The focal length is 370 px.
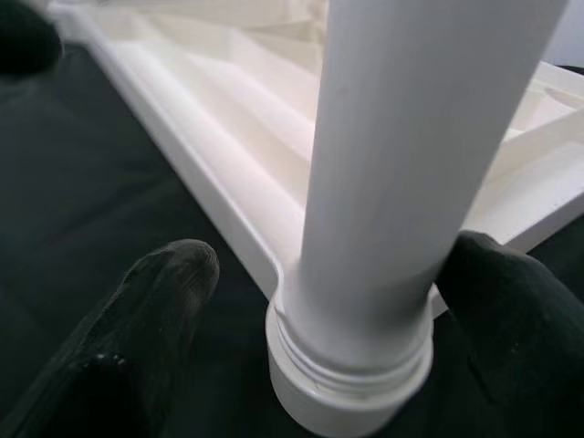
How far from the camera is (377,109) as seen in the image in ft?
0.197

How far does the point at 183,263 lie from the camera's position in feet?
0.256

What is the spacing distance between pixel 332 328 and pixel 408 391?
0.032m

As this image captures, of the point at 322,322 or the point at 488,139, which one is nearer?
the point at 488,139

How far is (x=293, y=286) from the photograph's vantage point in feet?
0.313

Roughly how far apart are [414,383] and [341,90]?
80 millimetres

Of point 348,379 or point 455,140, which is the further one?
point 348,379

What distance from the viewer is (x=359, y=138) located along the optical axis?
2.50 inches

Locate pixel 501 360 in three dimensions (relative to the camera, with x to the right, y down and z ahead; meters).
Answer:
(0.039, 0.027, 0.068)

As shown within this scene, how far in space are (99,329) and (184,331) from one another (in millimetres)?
17

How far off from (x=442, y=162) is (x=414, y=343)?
53 mm

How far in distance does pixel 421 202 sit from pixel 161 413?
5.7 centimetres

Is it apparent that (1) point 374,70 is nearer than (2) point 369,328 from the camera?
Yes

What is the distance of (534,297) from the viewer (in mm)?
66

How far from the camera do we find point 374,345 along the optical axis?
0.088m

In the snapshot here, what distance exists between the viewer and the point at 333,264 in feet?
0.254

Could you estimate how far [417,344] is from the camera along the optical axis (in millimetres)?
95

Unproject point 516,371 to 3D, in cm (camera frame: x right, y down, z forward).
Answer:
(4.0, 2.8, 6.5)

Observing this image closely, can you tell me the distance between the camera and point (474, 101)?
5.8 centimetres

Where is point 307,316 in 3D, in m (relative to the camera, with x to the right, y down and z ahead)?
(0.004, 0.025, 0.091)
